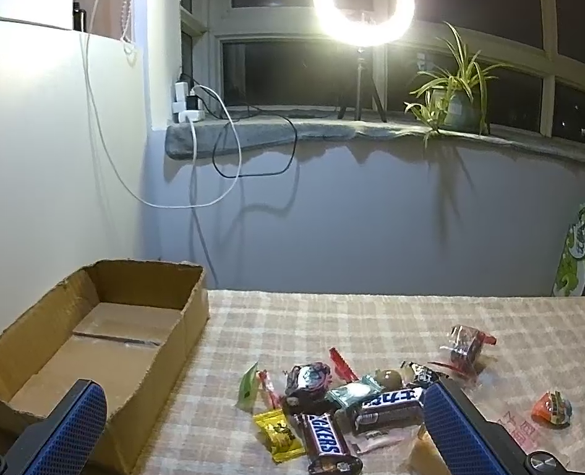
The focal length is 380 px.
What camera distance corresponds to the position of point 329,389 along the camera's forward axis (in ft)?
1.009

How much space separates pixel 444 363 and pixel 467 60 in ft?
2.717

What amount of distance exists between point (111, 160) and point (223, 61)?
1.042 m

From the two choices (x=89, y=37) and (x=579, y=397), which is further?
(x=89, y=37)

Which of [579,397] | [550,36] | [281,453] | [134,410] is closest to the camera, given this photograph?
[134,410]

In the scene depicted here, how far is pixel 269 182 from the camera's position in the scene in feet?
2.847

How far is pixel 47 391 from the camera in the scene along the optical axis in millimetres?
291

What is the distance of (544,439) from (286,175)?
0.731 meters

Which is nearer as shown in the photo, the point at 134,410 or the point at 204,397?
the point at 134,410

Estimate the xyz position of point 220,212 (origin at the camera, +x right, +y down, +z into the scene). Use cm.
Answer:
(-17.0, -6.1, 89.2)

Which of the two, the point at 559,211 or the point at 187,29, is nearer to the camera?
the point at 559,211

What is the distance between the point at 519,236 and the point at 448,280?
0.801 ft

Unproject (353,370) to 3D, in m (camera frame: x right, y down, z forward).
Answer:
(0.062, 0.131, 0.360)

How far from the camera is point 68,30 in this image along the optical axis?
44.1 centimetres

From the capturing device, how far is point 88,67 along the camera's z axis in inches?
20.25

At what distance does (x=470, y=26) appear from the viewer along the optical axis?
1.411 meters

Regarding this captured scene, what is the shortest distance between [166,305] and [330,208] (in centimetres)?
52.7

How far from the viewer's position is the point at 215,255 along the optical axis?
93.0 centimetres

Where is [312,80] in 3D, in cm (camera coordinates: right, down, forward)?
(9.3, -67.2, 152.8)

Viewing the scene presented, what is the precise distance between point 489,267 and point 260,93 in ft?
3.730

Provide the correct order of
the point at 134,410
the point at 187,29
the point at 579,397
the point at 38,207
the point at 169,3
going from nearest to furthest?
the point at 134,410, the point at 579,397, the point at 38,207, the point at 169,3, the point at 187,29

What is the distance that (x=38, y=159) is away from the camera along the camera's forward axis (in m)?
0.408

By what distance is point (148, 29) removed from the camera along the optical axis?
74.5 cm
